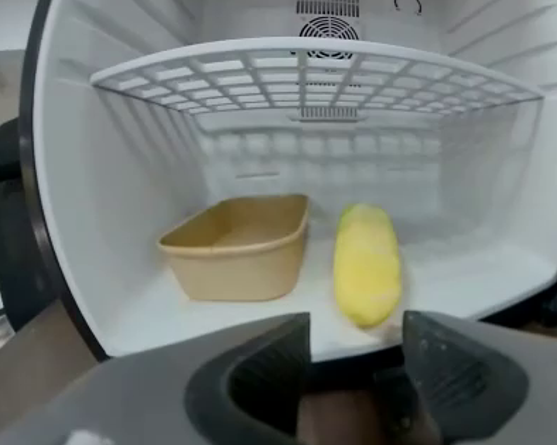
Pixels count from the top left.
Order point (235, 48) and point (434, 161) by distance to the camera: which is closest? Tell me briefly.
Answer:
Pretty sure it's point (235, 48).
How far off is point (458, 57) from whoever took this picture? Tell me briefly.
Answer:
It's about 0.168 meters away.
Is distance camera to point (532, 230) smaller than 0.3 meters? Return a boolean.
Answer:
True
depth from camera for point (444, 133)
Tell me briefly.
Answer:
About 0.230 meters.
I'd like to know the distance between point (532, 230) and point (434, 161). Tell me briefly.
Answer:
~0.181 meters
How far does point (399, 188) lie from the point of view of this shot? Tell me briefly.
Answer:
0.276 meters from the camera.
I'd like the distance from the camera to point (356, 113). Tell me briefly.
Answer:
About 0.256 meters from the camera.
